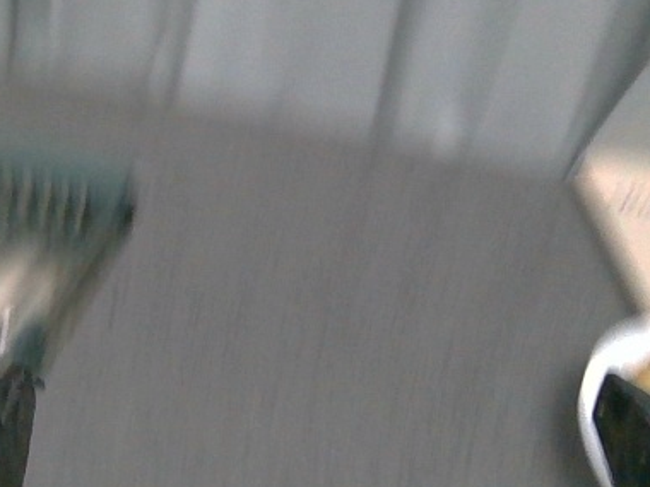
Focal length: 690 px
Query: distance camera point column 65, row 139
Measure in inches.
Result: 21.7
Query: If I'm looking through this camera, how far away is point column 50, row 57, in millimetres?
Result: 655
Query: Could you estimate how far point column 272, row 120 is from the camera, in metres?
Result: 0.633
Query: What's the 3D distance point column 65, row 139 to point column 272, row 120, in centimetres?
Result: 18.8
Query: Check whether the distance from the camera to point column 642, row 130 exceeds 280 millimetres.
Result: yes
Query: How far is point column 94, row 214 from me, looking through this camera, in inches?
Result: 19.3
